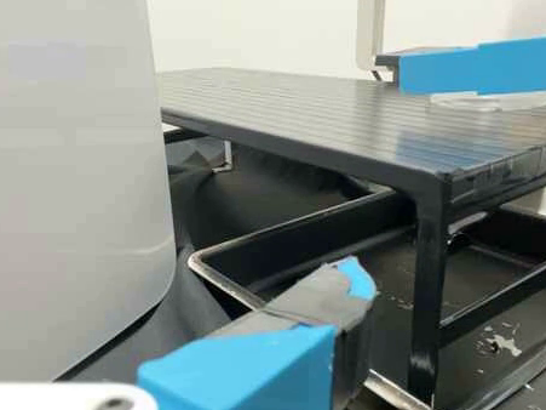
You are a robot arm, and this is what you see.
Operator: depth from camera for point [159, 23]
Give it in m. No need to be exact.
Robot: Point [159, 23] appears at a camera distance of 1.07 metres.
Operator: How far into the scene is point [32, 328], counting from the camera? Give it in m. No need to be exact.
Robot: Judging by eye, point [32, 328] is 0.33 metres from the camera.
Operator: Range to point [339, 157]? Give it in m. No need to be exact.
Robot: Judging by eye, point [339, 157] is 0.30 metres from the camera.
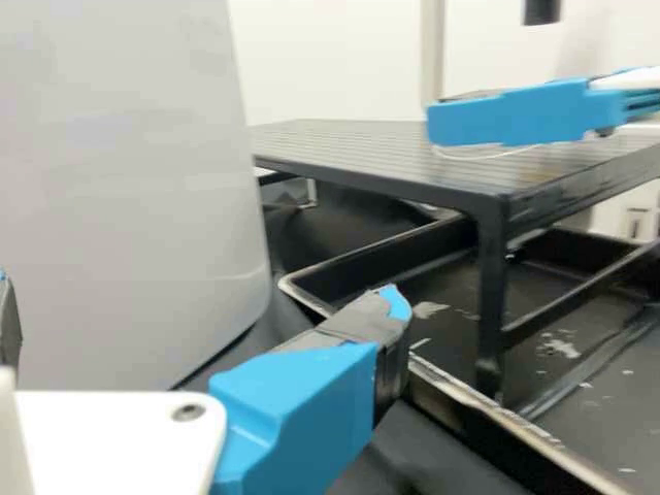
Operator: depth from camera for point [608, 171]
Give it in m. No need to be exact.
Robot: Point [608, 171] appears at a camera distance of 0.29 metres.
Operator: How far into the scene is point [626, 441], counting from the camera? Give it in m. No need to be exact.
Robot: Judging by eye, point [626, 441] is 0.30 metres from the camera.
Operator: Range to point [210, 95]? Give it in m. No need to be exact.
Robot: Judging by eye, point [210, 95] is 0.34 metres from the camera.
